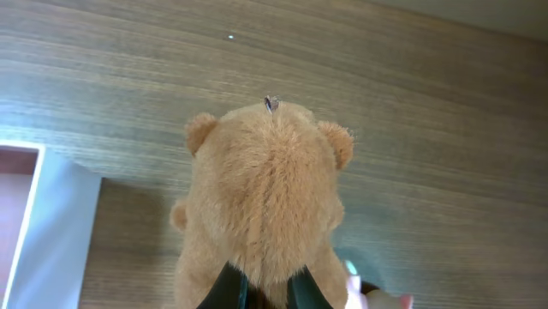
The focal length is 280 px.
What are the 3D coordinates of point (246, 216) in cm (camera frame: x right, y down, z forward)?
(-0.7, 1.8, 8.0)

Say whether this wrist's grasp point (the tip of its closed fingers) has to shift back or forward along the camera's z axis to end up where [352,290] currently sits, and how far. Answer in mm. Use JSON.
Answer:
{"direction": "forward", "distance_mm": 134}

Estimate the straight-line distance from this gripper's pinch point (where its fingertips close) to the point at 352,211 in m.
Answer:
0.212

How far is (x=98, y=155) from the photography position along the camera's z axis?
0.253 meters

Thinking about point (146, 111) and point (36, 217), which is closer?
point (36, 217)

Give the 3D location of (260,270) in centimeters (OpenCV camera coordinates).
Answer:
(-0.3, 3.2, 7.6)

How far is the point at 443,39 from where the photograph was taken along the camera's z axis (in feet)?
1.286

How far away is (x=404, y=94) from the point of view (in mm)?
348

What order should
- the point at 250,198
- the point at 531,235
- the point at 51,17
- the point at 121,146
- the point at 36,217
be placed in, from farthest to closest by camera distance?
the point at 531,235, the point at 51,17, the point at 121,146, the point at 36,217, the point at 250,198

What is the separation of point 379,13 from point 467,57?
143 mm

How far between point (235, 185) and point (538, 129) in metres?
0.482

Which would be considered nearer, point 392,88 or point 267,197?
point 267,197

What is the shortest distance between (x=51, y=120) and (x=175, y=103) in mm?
111

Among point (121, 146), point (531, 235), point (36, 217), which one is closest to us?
point (36, 217)

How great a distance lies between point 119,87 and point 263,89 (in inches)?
5.76

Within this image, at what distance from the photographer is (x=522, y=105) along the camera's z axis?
0.387 meters

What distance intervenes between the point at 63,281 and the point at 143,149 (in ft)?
0.390

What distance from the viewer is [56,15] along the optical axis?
283 millimetres

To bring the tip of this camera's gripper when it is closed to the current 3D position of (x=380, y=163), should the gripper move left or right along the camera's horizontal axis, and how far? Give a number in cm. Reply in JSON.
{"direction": "right", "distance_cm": 12.3}

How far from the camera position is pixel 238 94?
0.300 metres

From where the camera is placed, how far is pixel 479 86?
380 millimetres

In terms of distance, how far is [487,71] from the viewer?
391 mm

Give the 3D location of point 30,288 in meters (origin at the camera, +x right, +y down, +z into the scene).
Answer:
(-0.134, 0.075, 0.153)

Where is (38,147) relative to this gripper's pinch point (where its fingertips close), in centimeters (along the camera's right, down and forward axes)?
(-13.7, -3.9, 6.7)

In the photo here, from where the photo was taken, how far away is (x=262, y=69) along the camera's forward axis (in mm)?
315

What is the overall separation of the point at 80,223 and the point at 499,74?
0.536m

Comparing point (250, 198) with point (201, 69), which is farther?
point (201, 69)
